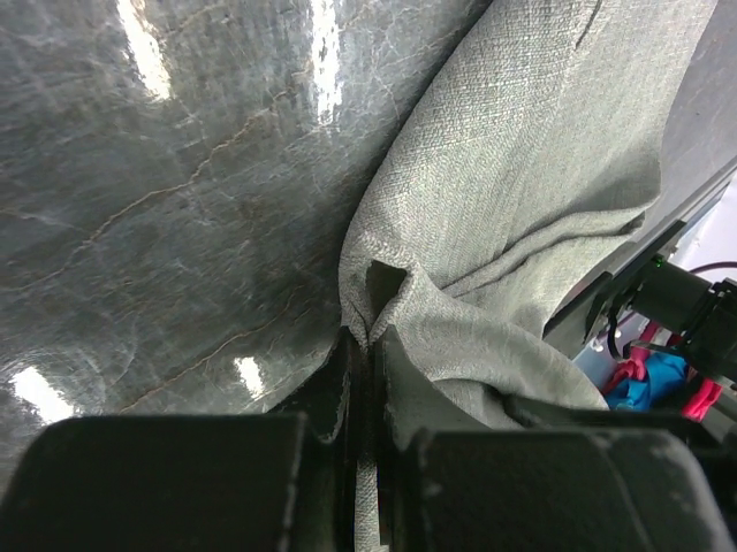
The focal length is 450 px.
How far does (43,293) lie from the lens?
87mm

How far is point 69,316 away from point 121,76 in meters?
0.050

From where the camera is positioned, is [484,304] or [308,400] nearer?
[308,400]

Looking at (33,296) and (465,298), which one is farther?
(465,298)

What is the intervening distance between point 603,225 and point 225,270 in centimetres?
24.1

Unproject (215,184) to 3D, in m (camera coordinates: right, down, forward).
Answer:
(-0.036, -0.021, 0.100)

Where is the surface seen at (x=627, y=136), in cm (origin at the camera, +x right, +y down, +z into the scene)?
(13.8, -7.8, 24.5)

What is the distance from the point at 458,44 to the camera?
0.130 metres

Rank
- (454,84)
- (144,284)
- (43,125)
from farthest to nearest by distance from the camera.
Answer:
1. (454,84)
2. (144,284)
3. (43,125)

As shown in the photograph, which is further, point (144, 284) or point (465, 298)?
point (465, 298)

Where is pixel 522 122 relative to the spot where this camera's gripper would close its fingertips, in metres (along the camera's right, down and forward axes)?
(0.052, -0.072, 0.005)

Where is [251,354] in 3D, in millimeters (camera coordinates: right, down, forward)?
(-38, 24, 138)

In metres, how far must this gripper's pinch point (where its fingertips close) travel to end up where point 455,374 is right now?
0.042

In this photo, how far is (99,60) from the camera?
7.4 cm

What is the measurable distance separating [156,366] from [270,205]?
2.00 inches

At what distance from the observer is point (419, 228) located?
15.2cm

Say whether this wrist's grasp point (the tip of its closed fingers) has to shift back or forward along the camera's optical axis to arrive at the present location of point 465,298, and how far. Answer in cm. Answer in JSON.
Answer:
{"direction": "forward", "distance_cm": 6.0}

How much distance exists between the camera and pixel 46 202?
80mm

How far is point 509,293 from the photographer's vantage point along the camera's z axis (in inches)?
9.62

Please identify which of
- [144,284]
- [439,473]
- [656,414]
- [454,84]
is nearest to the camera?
[439,473]

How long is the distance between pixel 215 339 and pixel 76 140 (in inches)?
2.48

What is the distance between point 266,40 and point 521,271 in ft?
0.607

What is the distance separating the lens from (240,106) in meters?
0.095

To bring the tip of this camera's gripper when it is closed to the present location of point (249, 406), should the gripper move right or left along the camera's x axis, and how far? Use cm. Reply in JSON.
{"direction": "left", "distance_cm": 4.0}

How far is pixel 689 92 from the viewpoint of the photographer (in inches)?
11.83

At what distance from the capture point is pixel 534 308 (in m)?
0.280

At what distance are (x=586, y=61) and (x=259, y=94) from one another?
0.148 m
